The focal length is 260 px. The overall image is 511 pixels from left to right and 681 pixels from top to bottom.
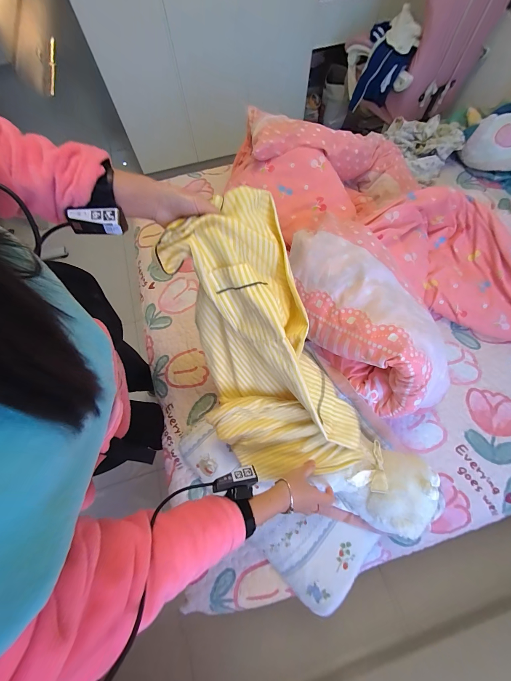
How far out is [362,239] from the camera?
599mm

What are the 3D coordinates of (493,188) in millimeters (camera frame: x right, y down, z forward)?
(1005, -640, 1109)

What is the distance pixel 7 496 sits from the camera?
0.535 ft

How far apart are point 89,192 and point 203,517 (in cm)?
46.2

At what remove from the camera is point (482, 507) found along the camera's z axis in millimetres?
663

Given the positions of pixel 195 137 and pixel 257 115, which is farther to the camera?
pixel 195 137

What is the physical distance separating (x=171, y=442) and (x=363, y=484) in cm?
49.9

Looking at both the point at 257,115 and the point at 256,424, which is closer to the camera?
the point at 256,424

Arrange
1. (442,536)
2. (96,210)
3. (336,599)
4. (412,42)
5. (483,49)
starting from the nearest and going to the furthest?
(96,210) → (336,599) → (442,536) → (412,42) → (483,49)

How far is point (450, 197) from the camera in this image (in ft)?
2.546

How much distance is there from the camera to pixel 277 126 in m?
0.790

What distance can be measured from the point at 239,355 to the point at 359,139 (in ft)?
2.723

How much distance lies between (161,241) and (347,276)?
38.8 centimetres

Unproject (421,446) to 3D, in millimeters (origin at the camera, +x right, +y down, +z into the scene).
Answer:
(451, 290, 717)

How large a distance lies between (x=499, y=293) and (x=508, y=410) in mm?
343

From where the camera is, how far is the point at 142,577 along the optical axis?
0.873ft

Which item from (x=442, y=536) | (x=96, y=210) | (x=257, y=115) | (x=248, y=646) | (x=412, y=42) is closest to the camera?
(x=96, y=210)

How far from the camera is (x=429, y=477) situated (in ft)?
1.685

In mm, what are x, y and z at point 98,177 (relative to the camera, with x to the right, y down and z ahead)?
(-204, -212, 342)

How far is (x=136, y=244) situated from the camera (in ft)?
3.307

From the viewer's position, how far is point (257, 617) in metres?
1.196

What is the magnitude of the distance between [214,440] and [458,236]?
3.181 feet

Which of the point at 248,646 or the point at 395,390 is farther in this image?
the point at 248,646
